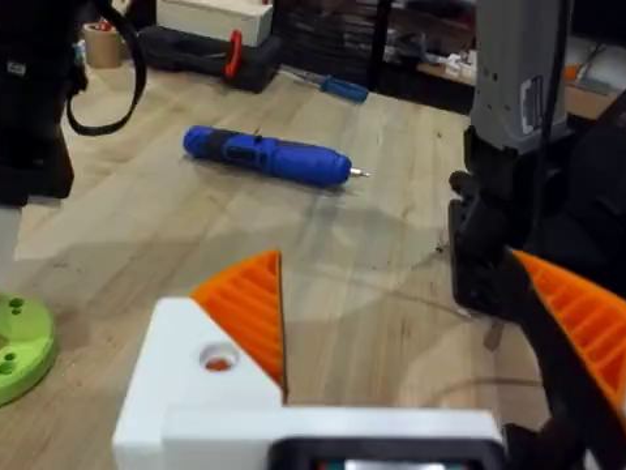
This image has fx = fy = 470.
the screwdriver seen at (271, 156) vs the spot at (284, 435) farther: The screwdriver seen at (271, 156)
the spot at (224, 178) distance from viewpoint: 21.8 inches
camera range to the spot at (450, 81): 47.2 inches
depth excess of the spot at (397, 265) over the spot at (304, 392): 5.9 inches
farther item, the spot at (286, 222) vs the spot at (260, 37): The spot at (260, 37)
